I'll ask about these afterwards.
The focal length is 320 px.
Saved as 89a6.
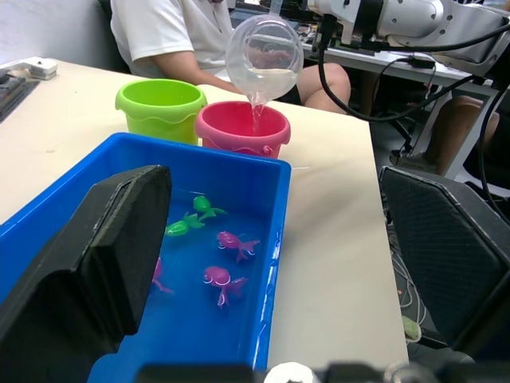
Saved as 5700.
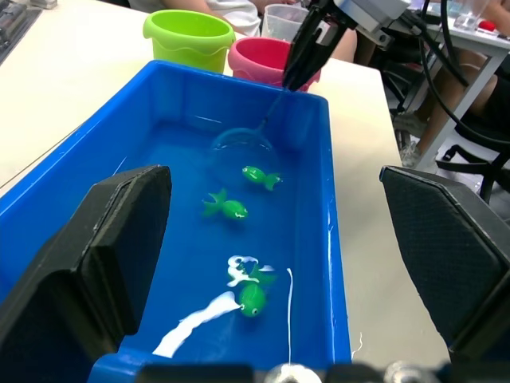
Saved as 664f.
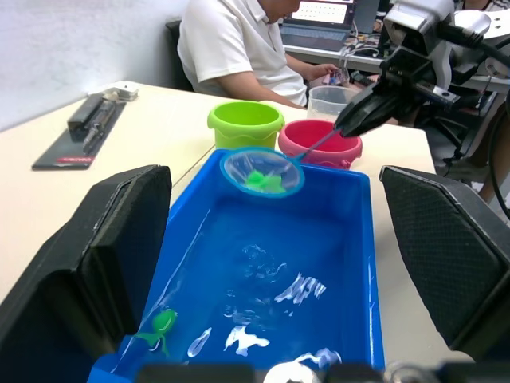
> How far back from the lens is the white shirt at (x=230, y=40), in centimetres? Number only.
83.8
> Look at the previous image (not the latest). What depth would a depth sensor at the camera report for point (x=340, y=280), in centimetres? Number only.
16.5
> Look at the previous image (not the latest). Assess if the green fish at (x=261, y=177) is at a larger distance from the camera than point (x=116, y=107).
yes
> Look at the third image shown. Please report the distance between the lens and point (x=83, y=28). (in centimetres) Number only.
74.4
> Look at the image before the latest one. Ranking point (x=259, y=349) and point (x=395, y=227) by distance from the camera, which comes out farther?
point (x=259, y=349)
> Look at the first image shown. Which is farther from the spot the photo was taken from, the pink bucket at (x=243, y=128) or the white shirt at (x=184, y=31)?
white shirt
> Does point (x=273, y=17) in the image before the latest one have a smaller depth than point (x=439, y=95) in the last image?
no
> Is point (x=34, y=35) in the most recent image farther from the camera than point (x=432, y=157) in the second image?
no
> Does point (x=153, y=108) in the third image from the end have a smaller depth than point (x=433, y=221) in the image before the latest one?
no
